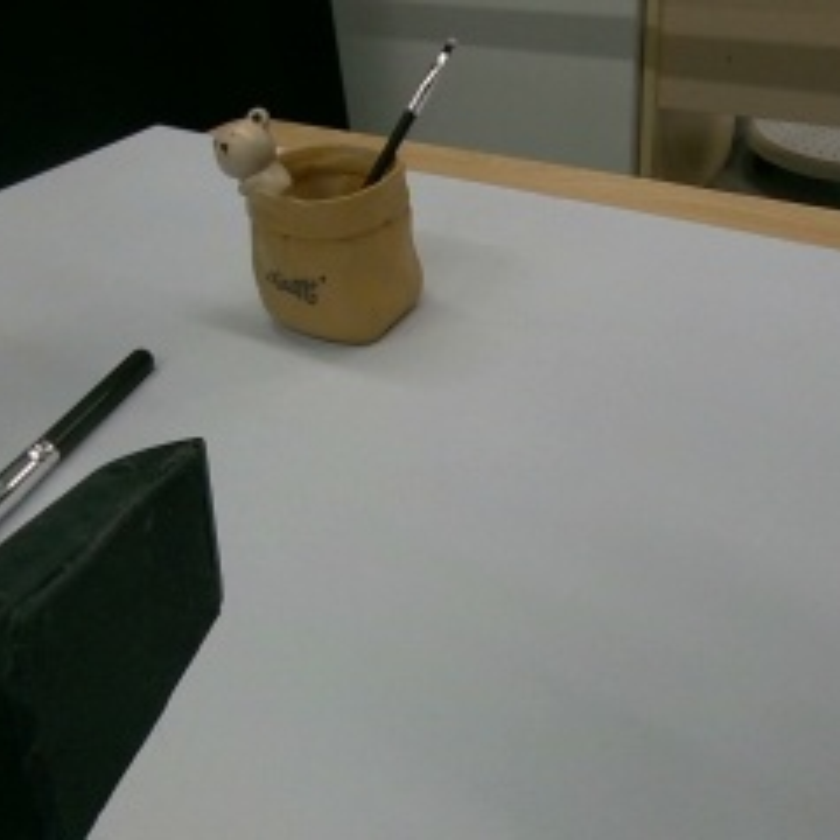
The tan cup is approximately 75 millimetres in width.
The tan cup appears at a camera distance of 350 millimetres.
